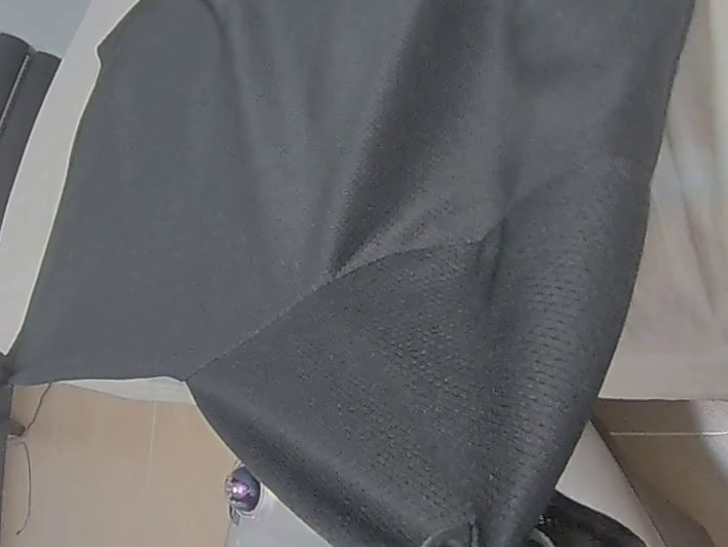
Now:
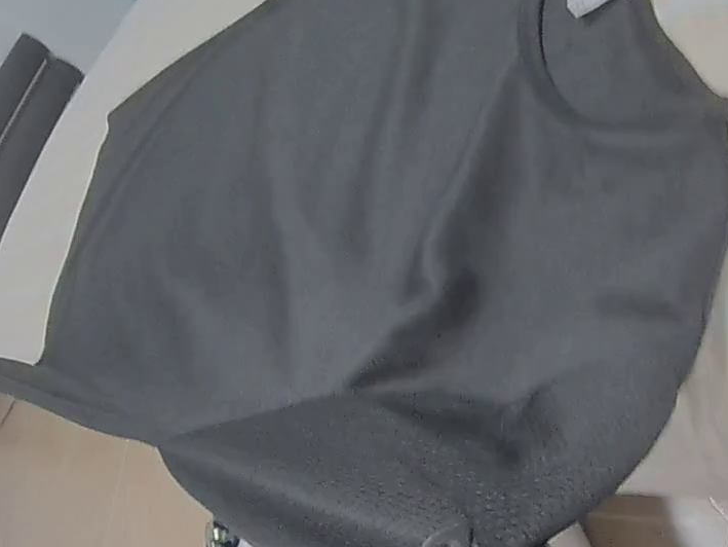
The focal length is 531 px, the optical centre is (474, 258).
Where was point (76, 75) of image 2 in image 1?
[56, 61]
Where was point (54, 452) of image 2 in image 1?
[86, 437]
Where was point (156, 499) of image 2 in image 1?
[187, 468]
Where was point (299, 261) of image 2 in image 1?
[266, 181]
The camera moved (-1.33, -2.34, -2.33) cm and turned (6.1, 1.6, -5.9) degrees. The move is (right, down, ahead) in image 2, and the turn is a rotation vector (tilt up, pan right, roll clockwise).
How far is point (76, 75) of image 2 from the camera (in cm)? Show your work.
Match in image 1: (56, 61)
Lens distortion: too large to triangulate
Estimated depth ≈ 193.0 cm
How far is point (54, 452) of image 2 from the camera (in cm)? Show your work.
Match in image 1: (86, 437)
Lens distortion: too large to triangulate
Estimated depth ≈ 122.6 cm
